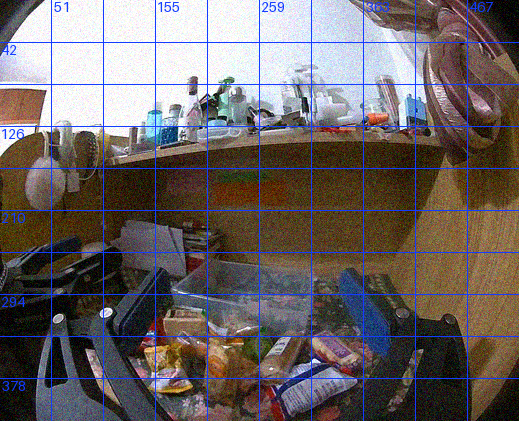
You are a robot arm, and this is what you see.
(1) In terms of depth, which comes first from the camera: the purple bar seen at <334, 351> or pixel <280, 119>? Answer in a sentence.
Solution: For the purple bar seen at <334, 351> versus pixel <280, 119>, closer to the camera is the purple bar seen at <334, 351>.
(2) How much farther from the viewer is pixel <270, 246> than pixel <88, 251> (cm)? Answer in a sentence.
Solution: The distance from the camera to pixel <270, 246> exceeds that to pixel <88, 251> by 21 centimetres.
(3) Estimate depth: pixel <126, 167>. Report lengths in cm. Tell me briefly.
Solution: The z-distance from the camera to pixel <126, 167> is 47 centimetres.
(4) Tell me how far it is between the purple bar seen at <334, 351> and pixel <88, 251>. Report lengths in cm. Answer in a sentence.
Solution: Going straight from the purple bar seen at <334, 351> to pixel <88, 251> covers 53 centimetres.
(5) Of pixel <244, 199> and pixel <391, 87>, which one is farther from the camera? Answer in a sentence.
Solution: Of pixel <391, 87> and pixel <244, 199>, the more distant from the viewpoint is pixel <244, 199>.
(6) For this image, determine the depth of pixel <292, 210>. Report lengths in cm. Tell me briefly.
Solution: Looking through the camera, pixel <292, 210> is about 52 centimetres away.
